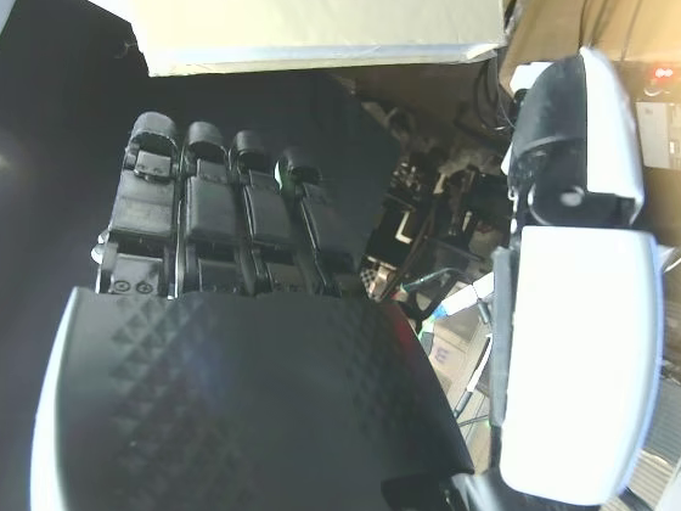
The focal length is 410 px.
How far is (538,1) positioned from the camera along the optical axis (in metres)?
0.718

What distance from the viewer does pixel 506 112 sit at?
0.738 meters

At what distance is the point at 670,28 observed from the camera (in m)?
0.472

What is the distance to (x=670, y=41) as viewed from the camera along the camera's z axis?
0.472 meters

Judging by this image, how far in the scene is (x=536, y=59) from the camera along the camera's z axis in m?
0.667

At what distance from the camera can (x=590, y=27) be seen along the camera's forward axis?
57.3 centimetres
